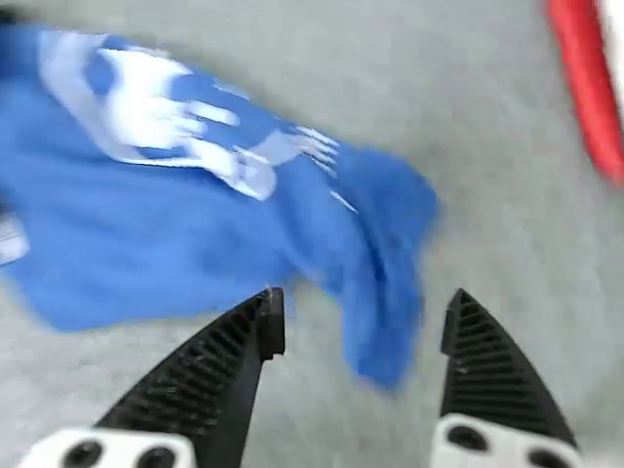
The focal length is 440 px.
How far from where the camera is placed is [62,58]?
26.0 centimetres

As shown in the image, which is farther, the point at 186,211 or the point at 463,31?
the point at 463,31

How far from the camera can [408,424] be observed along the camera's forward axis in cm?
28.9

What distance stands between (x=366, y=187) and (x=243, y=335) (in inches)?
7.18

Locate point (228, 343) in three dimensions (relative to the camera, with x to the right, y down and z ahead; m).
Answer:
(-0.017, 0.027, 0.104)

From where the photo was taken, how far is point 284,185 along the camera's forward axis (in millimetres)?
260

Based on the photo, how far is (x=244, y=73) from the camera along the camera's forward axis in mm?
297

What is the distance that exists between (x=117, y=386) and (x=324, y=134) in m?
0.20

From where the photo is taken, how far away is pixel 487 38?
0.31m

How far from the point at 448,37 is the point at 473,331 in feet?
0.87

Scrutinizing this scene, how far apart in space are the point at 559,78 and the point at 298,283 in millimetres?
233

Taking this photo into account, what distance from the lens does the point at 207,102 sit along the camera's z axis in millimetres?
260

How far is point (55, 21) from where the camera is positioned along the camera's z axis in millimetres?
290

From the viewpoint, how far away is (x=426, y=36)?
0.31 meters

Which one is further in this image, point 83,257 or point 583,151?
point 583,151

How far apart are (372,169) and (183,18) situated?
0.16m

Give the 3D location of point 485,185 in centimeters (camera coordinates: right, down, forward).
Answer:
(12.6, -3.0, 30.4)

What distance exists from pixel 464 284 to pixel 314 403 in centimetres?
12.7

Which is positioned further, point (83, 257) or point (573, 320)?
point (573, 320)

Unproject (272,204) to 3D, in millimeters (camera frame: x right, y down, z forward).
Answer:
(-16, -15, 257)

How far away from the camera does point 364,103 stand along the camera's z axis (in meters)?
0.30
